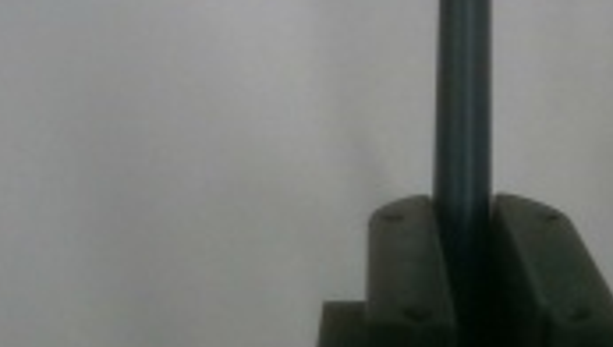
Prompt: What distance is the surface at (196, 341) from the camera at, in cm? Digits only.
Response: 15.5

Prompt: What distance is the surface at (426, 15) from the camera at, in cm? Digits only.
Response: 15.4

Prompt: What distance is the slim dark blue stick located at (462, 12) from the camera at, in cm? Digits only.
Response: 9.2

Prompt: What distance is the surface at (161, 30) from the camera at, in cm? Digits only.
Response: 16.0

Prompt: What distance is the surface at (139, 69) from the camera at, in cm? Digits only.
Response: 16.0

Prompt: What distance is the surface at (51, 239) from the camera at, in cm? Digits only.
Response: 16.0

